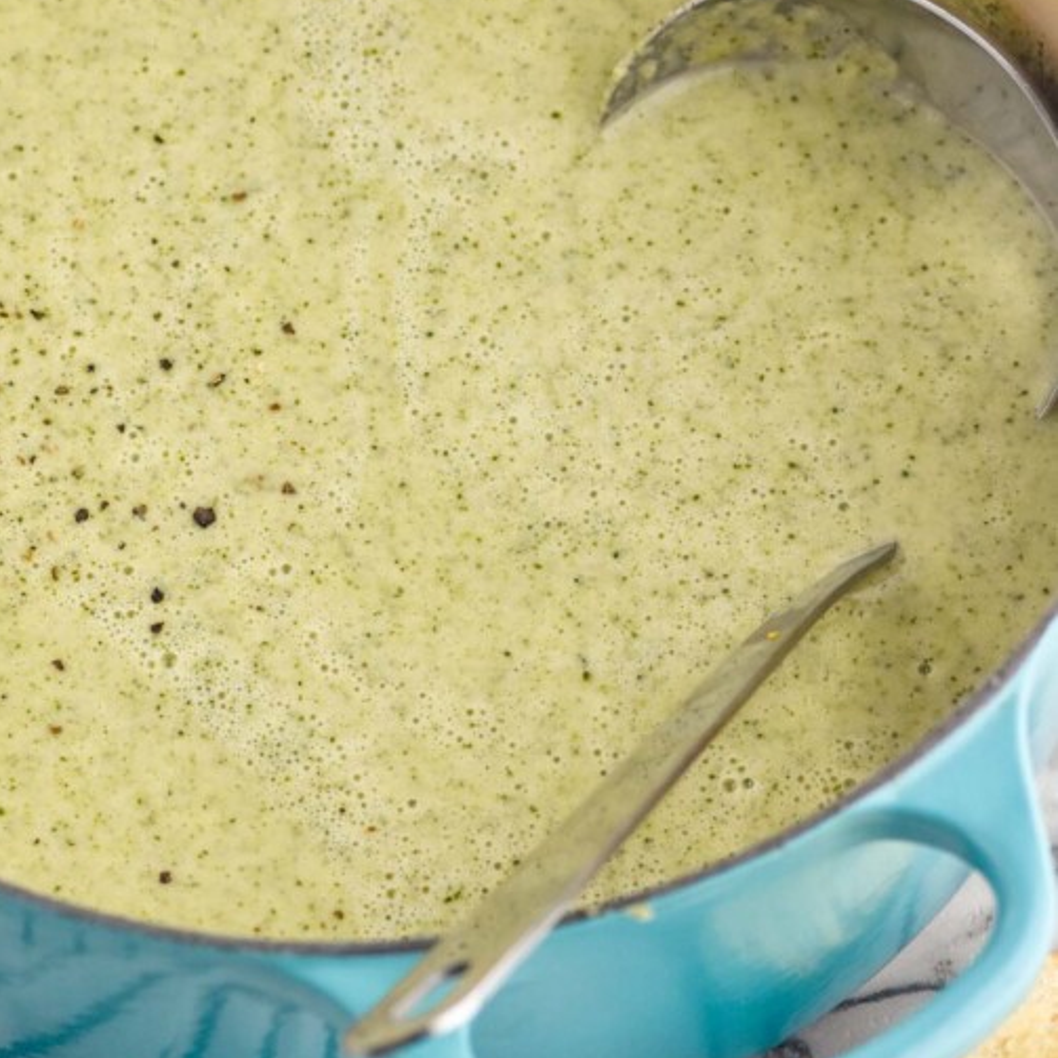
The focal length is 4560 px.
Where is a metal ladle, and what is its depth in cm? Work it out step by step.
Pixel: (587, 833)
Opposite edges: (371, 1054), (884, 541)
Size in pixels = sqrt((884 - 371)^2 + (1054 - 541)^2) = 725 px
Actual size: about 12.0 cm
Distance = focal length * actual size / size in pixels = 4560 * 12.0 / 725 = 75.5 cm
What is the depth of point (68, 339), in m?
0.886
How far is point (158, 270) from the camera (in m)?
0.894
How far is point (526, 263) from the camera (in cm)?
89.2
